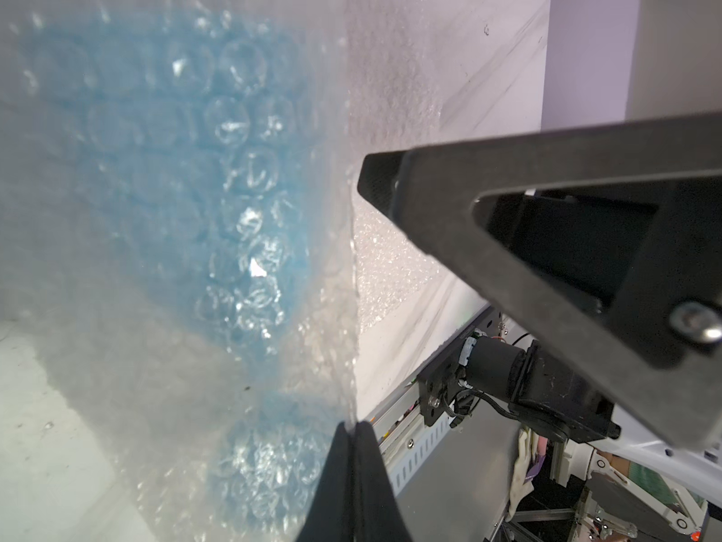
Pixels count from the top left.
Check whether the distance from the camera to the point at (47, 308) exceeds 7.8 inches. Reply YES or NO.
NO

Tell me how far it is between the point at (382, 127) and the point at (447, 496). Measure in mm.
481 millimetres

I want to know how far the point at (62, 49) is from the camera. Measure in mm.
89 millimetres

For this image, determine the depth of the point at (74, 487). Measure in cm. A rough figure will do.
13 centimetres

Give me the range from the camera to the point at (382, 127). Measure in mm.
225 millimetres

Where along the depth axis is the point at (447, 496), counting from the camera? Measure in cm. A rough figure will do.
45 centimetres

